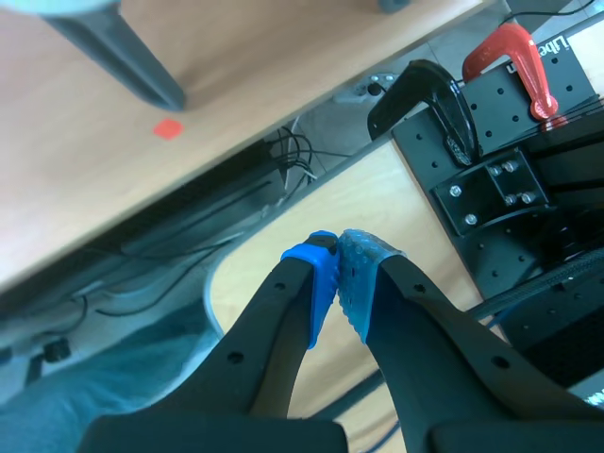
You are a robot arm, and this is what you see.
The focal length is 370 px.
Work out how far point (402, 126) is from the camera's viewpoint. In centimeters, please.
35.6 cm.
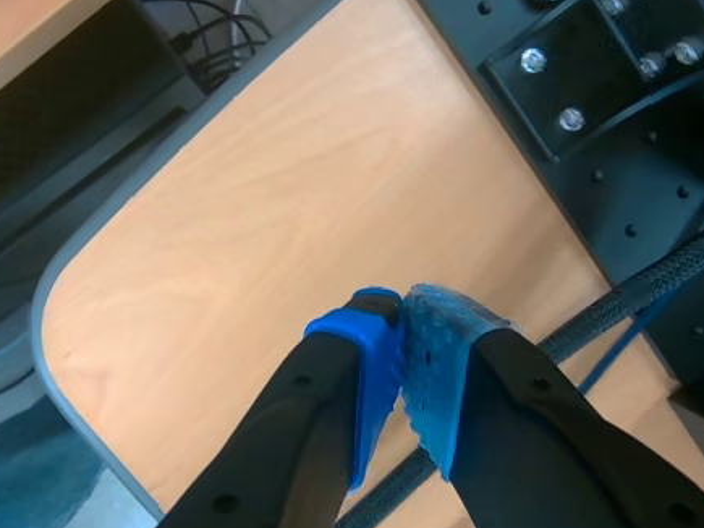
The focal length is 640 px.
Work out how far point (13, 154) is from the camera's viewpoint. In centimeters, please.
42.5 cm.
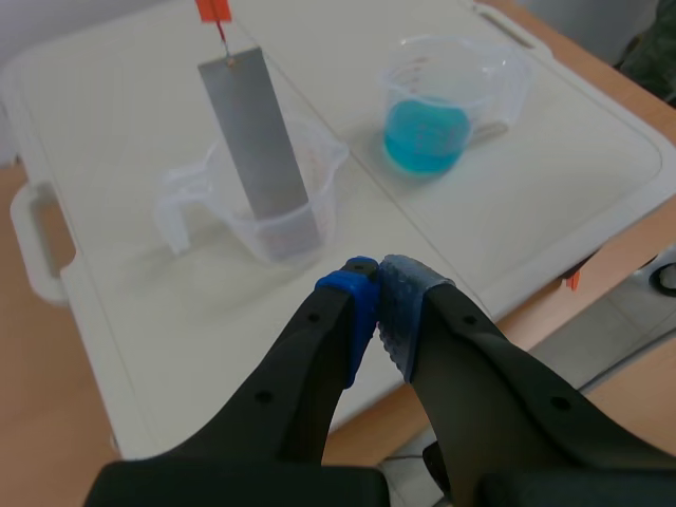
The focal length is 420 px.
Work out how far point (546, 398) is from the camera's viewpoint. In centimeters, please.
6.7 cm.
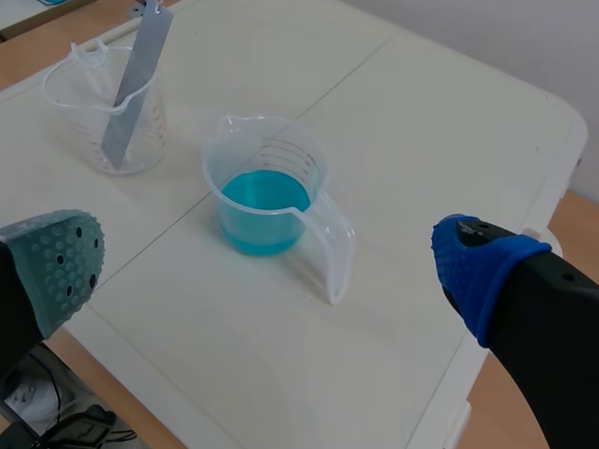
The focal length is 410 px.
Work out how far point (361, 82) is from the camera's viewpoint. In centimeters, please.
49.5 cm.
